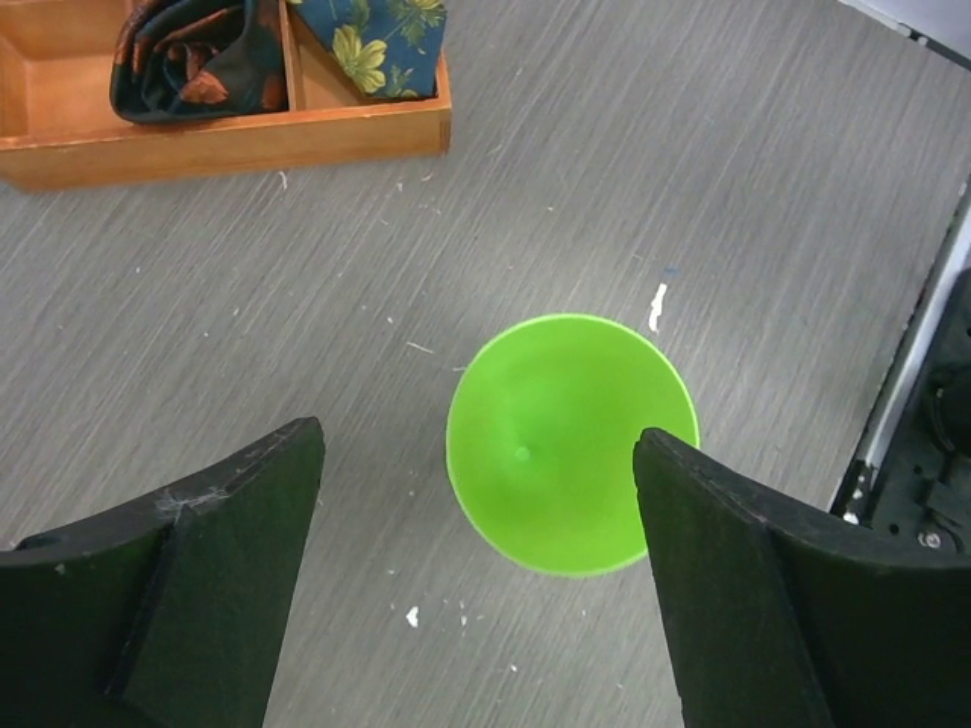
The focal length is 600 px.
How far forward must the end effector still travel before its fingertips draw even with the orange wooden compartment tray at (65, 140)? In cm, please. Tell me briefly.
21.0 cm in the pointing direction.
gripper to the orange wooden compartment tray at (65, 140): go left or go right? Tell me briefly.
Left, I think.
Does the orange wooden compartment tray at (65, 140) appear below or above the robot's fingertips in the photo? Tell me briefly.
The orange wooden compartment tray at (65, 140) appears above the robot's fingertips in the photo.
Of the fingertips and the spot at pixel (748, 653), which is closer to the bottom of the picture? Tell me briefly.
The spot at pixel (748, 653) is nearer the bottom of the picture than the fingertips.
